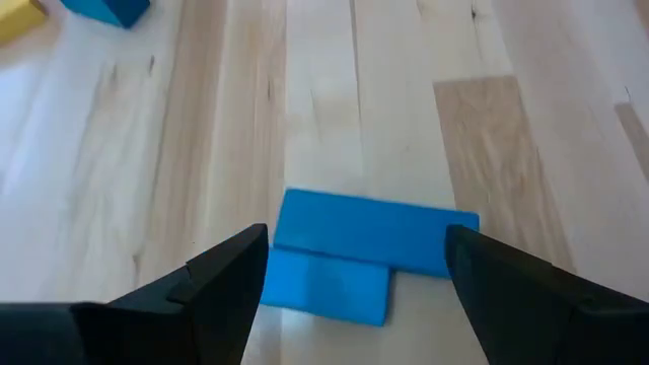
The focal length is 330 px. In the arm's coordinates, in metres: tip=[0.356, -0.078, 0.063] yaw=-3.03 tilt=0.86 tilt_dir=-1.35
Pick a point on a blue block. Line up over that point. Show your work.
Blue block: pixel (328, 287)
Spot straight below the gripper: (362, 270)
Error right in the picture ≈ -0.015 m
Error up in the picture ≈ -0.006 m
Picture right, in the arm's axes = (cos(yaw), sin(yaw)) = (cos(-3.03), sin(-3.03)) = (-0.994, -0.111)
Picture up, in the arm's axes = (-sin(yaw), cos(yaw)) = (0.111, -0.994)
Move = error right * picture right + error up * picture up = -0.015 * (-0.994, -0.111) + (-0.006) * (0.111, -0.994) = (0.014, 0.008) m
Target = tip + move = (0.356, -0.078) + (0.014, 0.008) = (0.370, -0.070) m
Length of the move = sqrt(0.014^2 + 0.008^2) = 0.016 m
Lined up before the move (within 0.02 m)? 0.016 < 0.02, so yes
